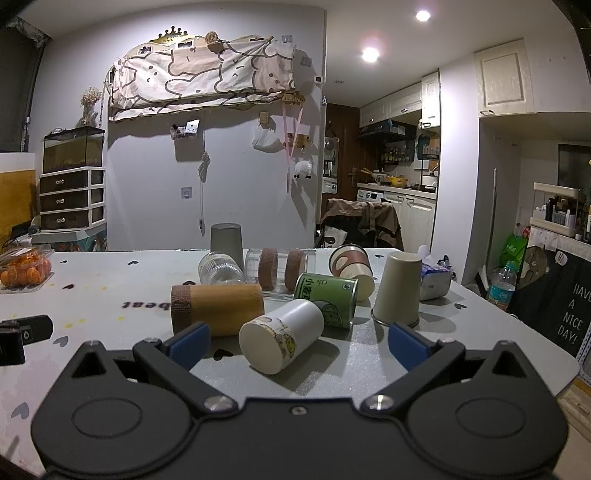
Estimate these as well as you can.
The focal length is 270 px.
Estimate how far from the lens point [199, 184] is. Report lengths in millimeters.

It's 1255mm away.

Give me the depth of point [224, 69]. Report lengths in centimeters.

108.0cm or so.

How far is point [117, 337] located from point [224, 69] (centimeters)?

128.5cm or so.

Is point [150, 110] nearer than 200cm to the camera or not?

yep

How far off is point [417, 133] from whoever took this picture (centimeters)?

280.0cm.

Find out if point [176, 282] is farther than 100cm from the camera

nope

